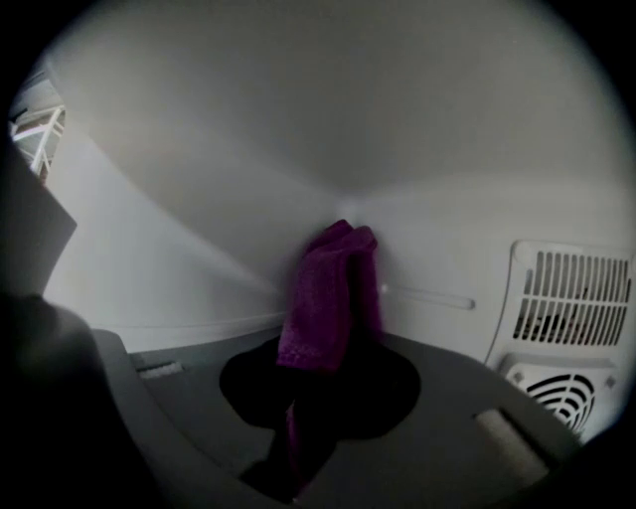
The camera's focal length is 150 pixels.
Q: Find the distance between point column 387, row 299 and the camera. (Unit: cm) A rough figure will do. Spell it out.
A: ten centimetres
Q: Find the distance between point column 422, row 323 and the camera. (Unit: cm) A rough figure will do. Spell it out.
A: seven centimetres
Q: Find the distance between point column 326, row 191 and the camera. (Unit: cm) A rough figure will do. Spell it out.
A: eleven centimetres
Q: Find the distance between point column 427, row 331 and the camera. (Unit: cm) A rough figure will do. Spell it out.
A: seven centimetres
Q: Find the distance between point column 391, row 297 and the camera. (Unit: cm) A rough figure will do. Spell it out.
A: ten centimetres
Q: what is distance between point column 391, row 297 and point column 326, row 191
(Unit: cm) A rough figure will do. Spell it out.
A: nine centimetres
